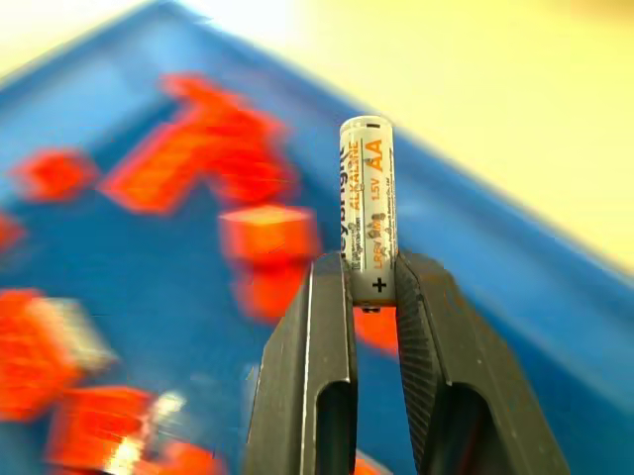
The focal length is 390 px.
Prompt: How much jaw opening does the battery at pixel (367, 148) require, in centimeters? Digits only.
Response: 1.3

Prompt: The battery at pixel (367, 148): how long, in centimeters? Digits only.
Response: 5.1

